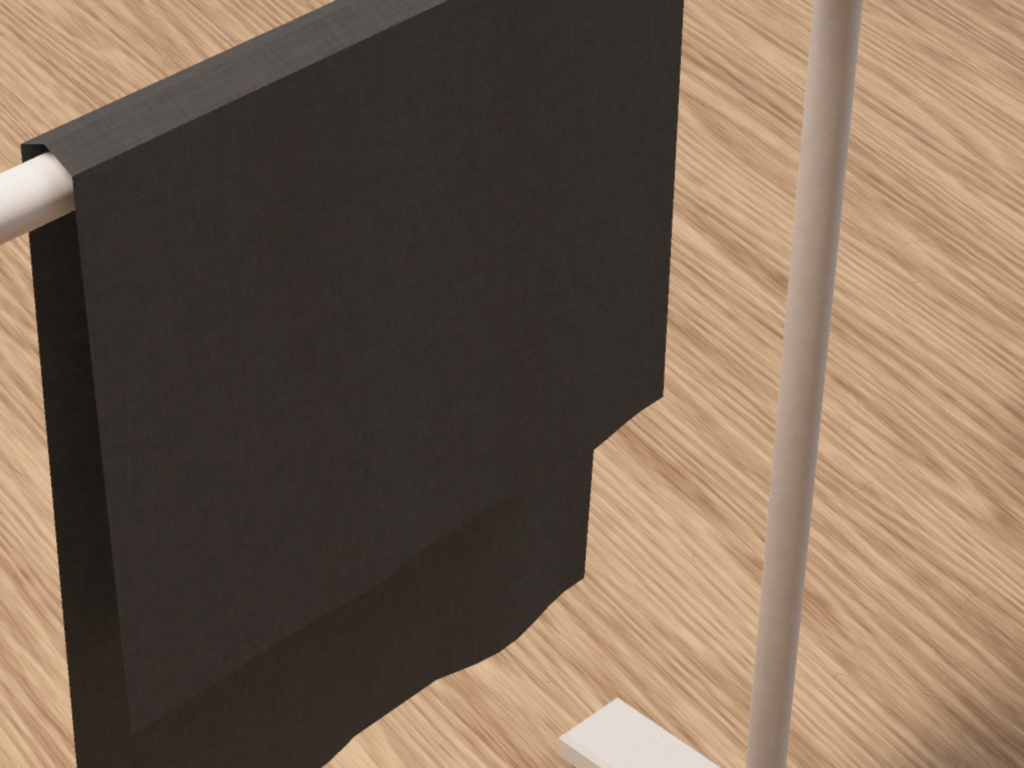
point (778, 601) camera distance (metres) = 0.929
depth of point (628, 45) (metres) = 0.731
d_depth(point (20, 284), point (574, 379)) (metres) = 0.495
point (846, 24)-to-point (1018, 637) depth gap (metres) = 0.292
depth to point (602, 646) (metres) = 1.089
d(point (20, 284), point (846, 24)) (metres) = 0.555
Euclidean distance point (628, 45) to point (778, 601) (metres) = 0.255
